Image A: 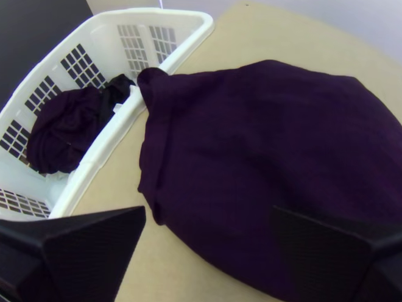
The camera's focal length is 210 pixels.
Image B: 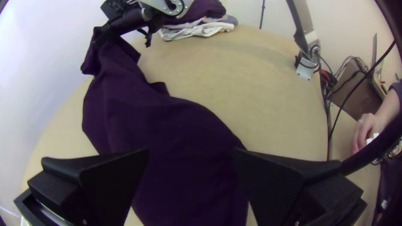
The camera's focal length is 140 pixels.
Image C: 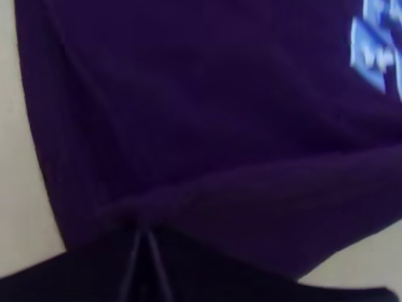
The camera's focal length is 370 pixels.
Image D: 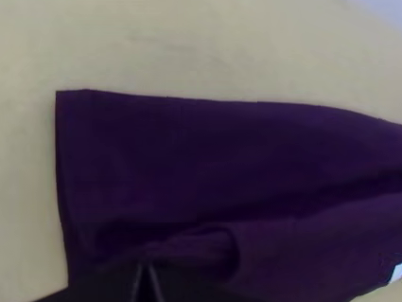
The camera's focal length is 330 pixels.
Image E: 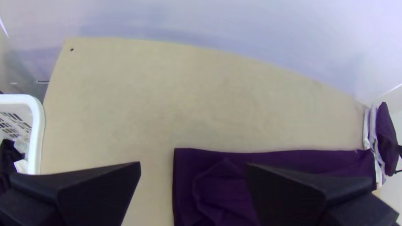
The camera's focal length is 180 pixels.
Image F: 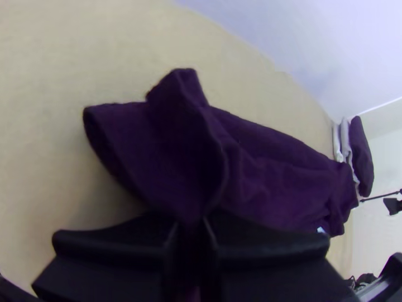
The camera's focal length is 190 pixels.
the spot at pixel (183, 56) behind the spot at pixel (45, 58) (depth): 97 mm
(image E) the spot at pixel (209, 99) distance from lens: 281 mm
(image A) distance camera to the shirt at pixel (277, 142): 178 mm
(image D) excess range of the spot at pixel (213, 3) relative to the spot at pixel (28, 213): 107 mm
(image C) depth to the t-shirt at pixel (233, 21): 250 mm
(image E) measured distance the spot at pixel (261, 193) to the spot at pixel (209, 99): 209 mm
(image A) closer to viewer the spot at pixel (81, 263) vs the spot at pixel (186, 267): the spot at pixel (81, 263)
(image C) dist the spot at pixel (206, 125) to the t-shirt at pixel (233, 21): 83 mm
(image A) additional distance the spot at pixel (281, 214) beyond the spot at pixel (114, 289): 25 mm
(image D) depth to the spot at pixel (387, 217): 293 mm
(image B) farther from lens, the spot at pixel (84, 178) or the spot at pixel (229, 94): the spot at pixel (229, 94)
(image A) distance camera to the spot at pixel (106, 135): 233 mm
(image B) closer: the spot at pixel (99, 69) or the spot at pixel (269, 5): the spot at pixel (99, 69)
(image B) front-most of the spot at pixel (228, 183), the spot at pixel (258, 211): the spot at pixel (258, 211)
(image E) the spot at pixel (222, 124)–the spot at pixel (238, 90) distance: 75 mm
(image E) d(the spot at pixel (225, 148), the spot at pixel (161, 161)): 99 mm
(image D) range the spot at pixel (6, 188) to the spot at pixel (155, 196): 101 mm
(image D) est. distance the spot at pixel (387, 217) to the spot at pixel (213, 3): 272 mm
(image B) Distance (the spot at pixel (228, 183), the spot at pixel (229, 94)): 194 mm
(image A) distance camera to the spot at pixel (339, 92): 174 mm
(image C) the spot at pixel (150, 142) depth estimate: 201 mm
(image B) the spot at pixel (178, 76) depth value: 366 mm
